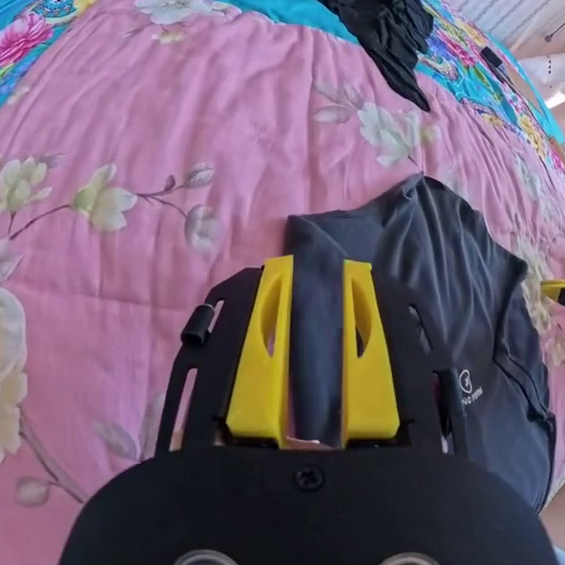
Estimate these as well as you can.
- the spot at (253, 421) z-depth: 65 millimeters
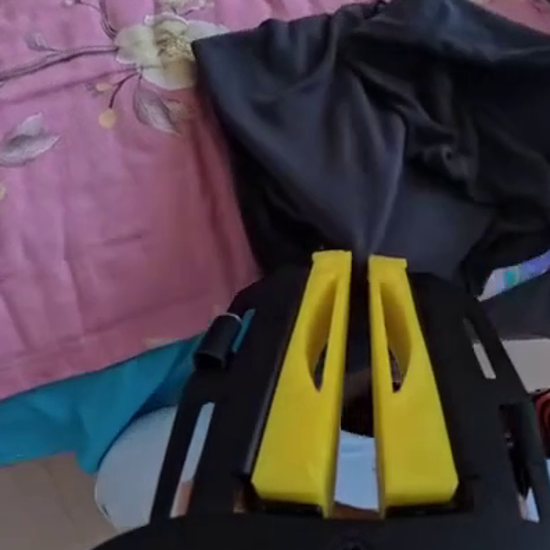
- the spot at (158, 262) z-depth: 260 millimeters
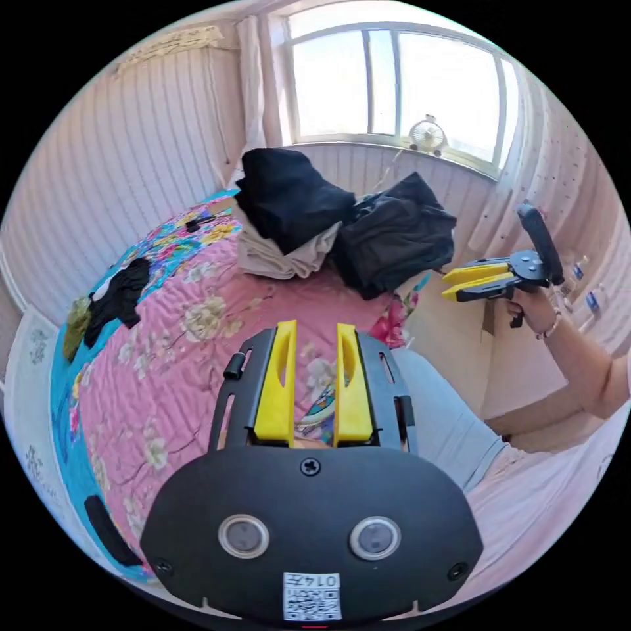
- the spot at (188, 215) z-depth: 1146 millimeters
